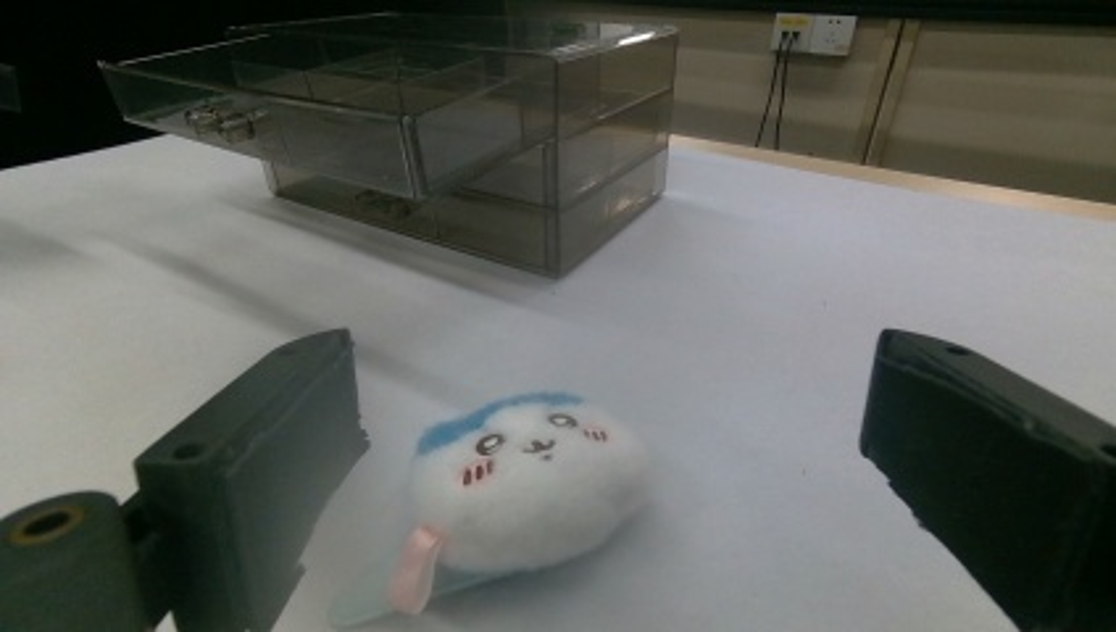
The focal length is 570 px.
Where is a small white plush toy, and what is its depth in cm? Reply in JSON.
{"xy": [527, 477], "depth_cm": 14.1}
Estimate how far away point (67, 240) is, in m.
0.335
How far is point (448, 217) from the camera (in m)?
0.307
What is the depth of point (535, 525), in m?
0.138
